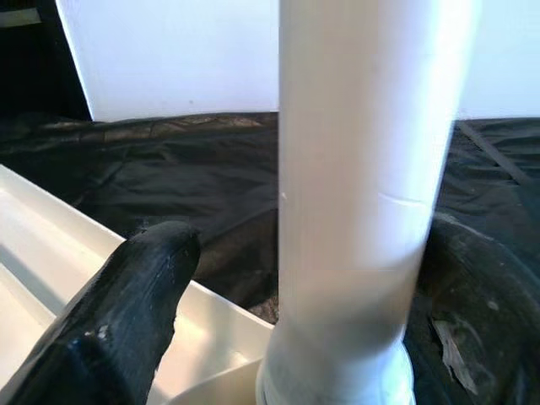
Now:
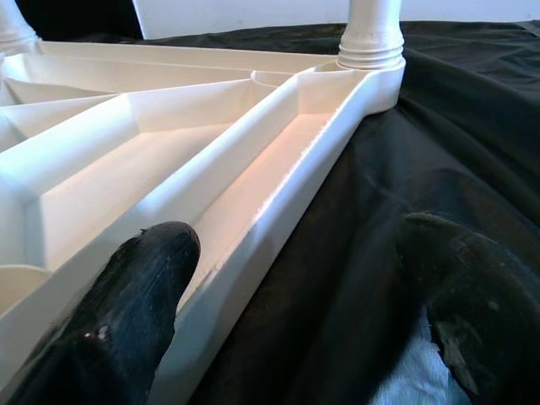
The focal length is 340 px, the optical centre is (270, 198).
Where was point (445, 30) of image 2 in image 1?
hidden
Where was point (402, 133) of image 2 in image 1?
hidden
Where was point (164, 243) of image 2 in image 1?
on the gripper
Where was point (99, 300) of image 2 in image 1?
on the gripper
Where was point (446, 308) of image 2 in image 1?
on the gripper
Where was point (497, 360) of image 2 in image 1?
on the gripper
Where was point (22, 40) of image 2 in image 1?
out of view
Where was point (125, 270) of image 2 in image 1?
on the gripper
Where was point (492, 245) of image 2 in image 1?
on the gripper
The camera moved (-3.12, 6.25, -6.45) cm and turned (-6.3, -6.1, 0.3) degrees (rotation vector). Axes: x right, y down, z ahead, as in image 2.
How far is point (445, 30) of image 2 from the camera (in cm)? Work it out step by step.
Match in image 1: hidden, so can't triangulate
Depth ≈ 40.2 cm
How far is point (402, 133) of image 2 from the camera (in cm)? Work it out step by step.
Match in image 1: hidden, so can't triangulate
Depth ≈ 22.7 cm
